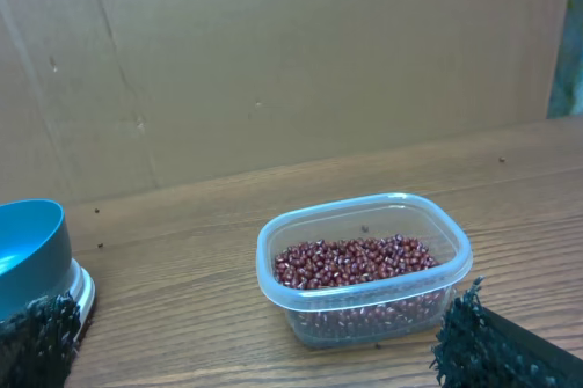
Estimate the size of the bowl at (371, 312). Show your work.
True size ≈ 14.6 cm
Edges: (262, 289), (470, 249)
Apparent size = √((470 − 262)² + (289 − 249)²) = 212 px
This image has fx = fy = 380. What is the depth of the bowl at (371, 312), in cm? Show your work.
Depth = focal length × true size / apparent size = 380 × 14.6 / 212 = 26.2 cm
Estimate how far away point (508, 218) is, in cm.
39.9
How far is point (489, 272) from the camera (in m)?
0.333
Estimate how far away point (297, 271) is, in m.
0.300
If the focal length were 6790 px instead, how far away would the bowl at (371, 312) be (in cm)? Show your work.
Depth = focal length × true size / apparent size = 6790 × 14.6 / 212 = 467.6 cm
